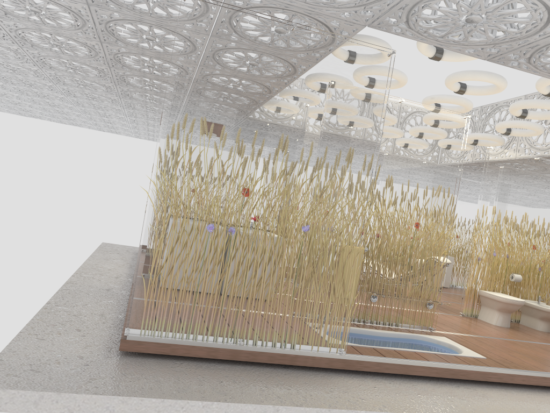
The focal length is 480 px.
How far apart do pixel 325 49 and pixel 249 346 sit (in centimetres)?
247

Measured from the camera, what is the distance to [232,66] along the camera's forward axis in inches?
145

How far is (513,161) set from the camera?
24.0 feet

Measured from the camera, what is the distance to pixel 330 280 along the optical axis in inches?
155

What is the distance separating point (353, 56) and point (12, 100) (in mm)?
11338

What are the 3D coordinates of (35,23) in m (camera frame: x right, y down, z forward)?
(-2.79, -2.13, 5.55)

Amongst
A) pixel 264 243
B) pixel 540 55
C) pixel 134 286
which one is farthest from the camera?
pixel 540 55

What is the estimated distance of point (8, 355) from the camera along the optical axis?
10.6 ft

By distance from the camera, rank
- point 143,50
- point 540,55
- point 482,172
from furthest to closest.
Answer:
1. point 482,172
2. point 143,50
3. point 540,55

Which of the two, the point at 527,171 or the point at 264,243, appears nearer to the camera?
the point at 264,243

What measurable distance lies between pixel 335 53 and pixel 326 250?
1.61m

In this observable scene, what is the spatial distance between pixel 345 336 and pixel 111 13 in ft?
12.7

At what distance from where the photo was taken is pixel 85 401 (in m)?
2.85

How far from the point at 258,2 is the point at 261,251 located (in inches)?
81.8

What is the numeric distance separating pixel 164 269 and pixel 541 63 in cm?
374

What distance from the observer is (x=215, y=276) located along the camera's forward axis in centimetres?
370

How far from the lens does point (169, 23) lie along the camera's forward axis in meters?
4.81

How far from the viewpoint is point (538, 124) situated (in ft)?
24.1

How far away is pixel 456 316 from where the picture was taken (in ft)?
23.3

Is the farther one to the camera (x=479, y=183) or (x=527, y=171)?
(x=479, y=183)

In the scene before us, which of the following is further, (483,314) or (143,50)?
(483,314)

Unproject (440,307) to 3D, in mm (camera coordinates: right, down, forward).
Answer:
(2680, 1638, 7704)

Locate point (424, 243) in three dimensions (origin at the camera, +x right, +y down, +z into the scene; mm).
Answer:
(1747, 430, 5564)
